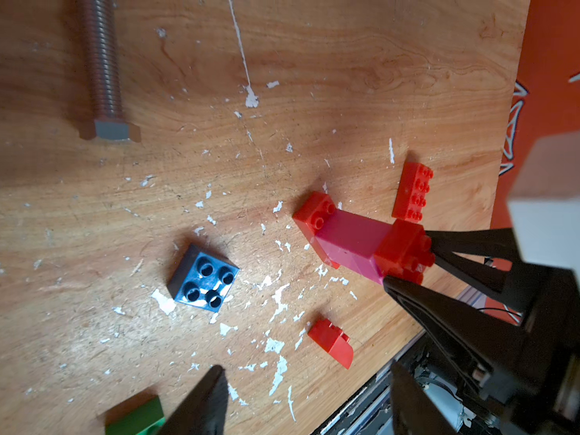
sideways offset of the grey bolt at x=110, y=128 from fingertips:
8.8 centimetres left
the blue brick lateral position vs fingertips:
6.4 centimetres left
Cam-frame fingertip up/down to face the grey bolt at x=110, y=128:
up
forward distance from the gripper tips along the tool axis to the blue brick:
7.3 centimetres
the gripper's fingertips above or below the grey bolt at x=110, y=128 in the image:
below
